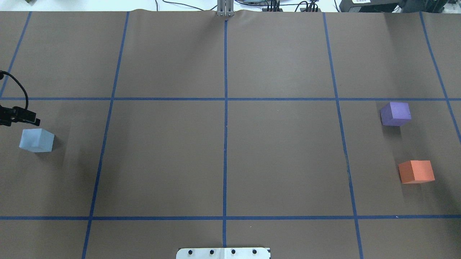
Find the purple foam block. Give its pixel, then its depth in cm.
(394, 113), 82.2 cm
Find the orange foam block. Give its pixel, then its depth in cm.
(411, 172), 75.5 cm
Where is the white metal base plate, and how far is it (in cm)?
(225, 253), 71.0 cm
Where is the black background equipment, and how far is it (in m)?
(406, 6), 1.143 m
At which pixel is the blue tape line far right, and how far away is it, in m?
(450, 110), 0.894 m
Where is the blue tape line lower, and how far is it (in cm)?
(1, 217), 74.3 cm
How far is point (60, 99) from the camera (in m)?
0.891
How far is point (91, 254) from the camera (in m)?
0.715
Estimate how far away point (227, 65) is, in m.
0.950
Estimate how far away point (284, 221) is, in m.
0.759
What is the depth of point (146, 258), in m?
0.716
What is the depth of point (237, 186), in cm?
79.1
